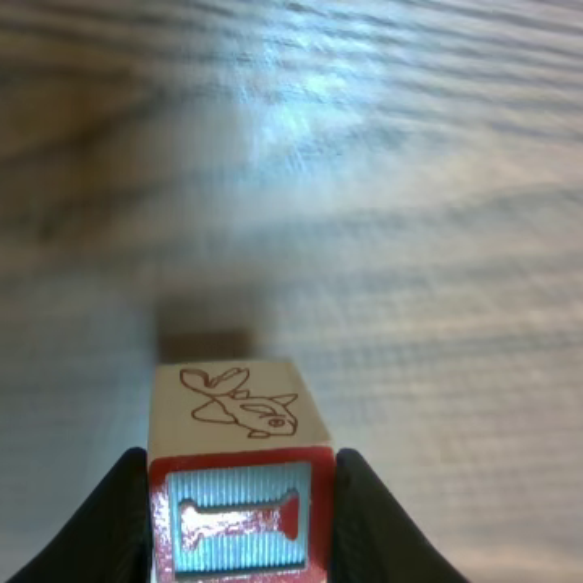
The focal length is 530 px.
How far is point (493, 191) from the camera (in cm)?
13.0
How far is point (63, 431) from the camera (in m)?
0.138
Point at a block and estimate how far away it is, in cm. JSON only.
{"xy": [238, 451], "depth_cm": 8.3}
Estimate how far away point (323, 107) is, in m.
0.118
